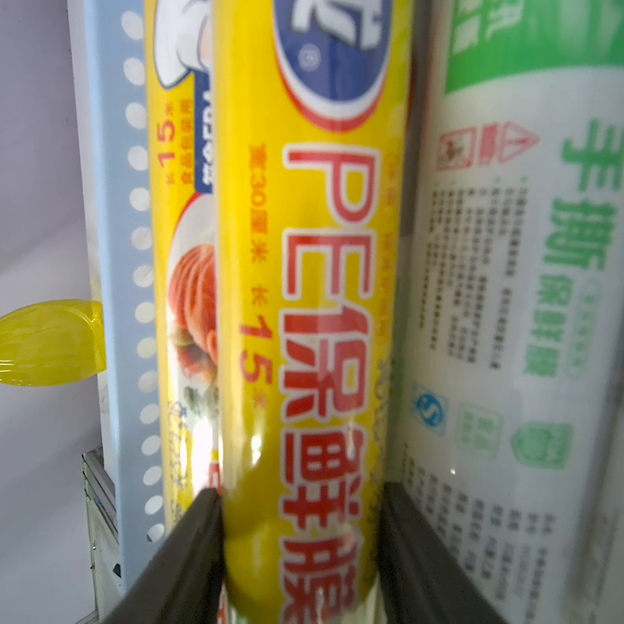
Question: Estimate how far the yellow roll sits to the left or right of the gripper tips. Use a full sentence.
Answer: I need to move sideways to line up with the yellow roll, and the move is 0.2 centimeters right.

